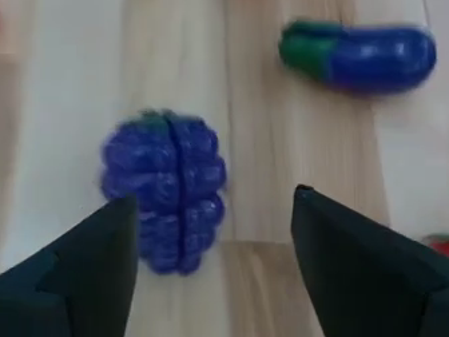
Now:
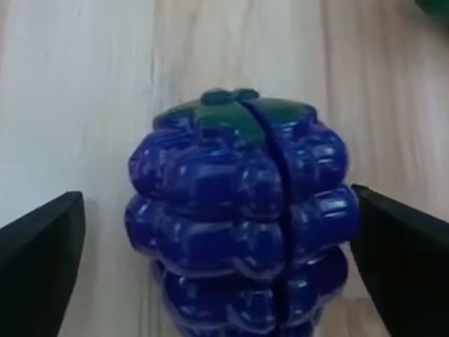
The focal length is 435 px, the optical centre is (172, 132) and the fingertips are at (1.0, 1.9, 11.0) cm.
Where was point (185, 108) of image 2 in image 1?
[131, 121]
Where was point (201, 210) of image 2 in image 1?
[136, 171]
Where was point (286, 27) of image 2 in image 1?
[203, 74]
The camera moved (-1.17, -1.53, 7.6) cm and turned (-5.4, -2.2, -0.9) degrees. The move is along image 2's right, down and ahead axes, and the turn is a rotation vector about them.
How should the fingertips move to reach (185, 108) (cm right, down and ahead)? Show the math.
Same point in image 1: (131, 121)
Lens distortion: small
Corrected for the turn = (131, 121) rotated by (5.4, 2.2, 0.9) degrees = (148, 79)
Parallax in x = 148 - 185 = -37 px
Pixels from centre = 148 - 172 = -24 px
Depth = (focal length * move right - pixels from centre * move ahead) / parallax = (435 * (-1.17) - (-24) * 7.6) / (-37) = (-508.95 - (-182.4)) / (-37) = -326.55 / (-37) = 8.8 cm
Right of the camera = (x - centre x) * depth / focal length = (185 - 172) * 8.8 / 435 = 0.3 cm
Down from the camera = (y - centre y) * depth / focal length = (108 - 132) * 8.8 / 435 = -0.5 cm
Offset = (right, down, depth) - fingertips = (0.3, -0.5, 8.8) - (1.0, 1.9, 11.0) = (-0.7, -2.4, -2.2) cm
Between the fingers? no
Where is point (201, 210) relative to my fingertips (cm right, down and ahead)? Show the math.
Same point in image 1: (136, 171)
Lens distortion: small
Corrected for the turn = (136, 171) rotated by (5.4, 2.2, 0.9) degrees = (153, 129)
Parallax in y = 129 - 210 = -81 px
Pixels from centre = 129 - 132 = -3 px
Depth = (focal length * move down - pixels from centre * move ahead) / parallax = (435 * (-1.53) - (-3) * 7.6) / (-81) = (-665.55 - (-22.8)) / (-81) = -642.75 / (-81) = 7.9 cm
Right of the camera = (x - centre x) * depth / focal length = (201 - 172) * 7.9 / 435 = 0.5 cm
Down from the camera = (y - centre y) * depth / focal length = (210 - 132) * 7.9 / 435 = 1.4 cm
Offset = (right, down, depth) - fingertips = (0.5, 1.4, 7.9) - (1.0, 1.9, 11.0) = (-0.5, -0.5, -3.1) cm
Between the fingers? maybe
